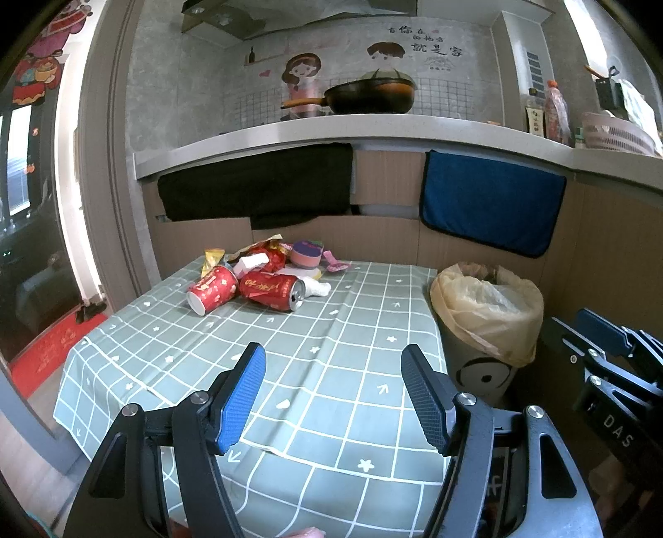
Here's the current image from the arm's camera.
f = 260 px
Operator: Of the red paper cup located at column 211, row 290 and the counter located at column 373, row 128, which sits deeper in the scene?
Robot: the counter
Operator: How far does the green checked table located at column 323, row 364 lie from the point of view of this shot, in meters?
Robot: 0.301 meters
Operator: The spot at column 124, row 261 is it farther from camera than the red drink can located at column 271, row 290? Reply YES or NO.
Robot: YES
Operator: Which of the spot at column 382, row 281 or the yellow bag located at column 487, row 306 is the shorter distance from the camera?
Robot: the yellow bag located at column 487, row 306
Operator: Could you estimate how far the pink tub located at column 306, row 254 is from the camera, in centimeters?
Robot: 53.5 centimeters
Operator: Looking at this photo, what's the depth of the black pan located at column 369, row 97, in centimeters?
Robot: 60.9 centimeters
